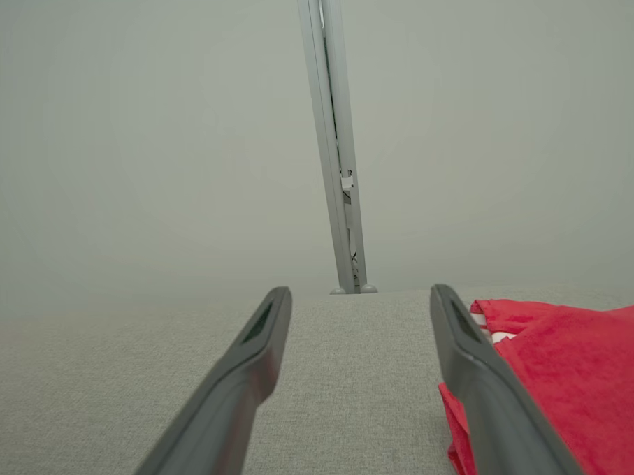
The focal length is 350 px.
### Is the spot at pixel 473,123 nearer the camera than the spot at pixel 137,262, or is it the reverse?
The spot at pixel 473,123.

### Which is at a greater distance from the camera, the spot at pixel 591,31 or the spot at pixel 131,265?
The spot at pixel 131,265.

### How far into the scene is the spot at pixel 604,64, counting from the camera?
57.5 cm.

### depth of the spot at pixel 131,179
79.8 cm.

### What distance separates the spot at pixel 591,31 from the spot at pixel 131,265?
105.4 cm.

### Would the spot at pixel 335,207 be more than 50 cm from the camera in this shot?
Yes.

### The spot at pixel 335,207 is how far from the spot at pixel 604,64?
56.4 cm.

